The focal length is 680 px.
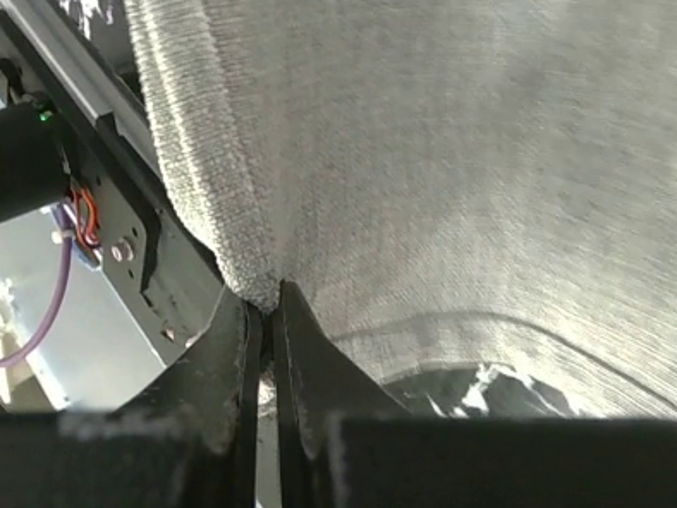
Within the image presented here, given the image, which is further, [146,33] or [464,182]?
[464,182]

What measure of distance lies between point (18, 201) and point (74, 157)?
1.58 inches

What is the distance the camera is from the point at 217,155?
0.381 feet

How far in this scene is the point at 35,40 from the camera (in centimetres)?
37.6

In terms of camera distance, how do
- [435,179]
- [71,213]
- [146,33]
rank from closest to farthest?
[146,33]
[435,179]
[71,213]

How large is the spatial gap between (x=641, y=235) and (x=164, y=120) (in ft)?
0.356

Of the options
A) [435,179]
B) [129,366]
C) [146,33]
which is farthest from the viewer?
[129,366]

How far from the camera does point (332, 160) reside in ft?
0.486

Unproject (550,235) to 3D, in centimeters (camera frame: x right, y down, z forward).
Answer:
(5.1, -0.5, 16.9)

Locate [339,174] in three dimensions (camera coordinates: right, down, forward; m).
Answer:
(0.000, -0.018, 0.151)

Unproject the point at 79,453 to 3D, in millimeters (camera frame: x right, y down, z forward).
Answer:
(-13, 10, 32)

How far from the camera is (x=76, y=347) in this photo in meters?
0.592

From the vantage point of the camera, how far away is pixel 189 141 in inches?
4.46

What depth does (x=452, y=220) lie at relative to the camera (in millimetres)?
173

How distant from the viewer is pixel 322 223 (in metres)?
0.150

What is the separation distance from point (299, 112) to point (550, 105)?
0.060 meters

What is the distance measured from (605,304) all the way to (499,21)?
0.072 metres

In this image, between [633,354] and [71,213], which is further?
[71,213]

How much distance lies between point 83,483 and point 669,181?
145mm

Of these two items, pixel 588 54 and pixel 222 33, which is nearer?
pixel 222 33

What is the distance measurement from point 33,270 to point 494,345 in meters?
0.540

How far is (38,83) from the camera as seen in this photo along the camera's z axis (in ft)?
1.233

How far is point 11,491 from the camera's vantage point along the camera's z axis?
0.031 m
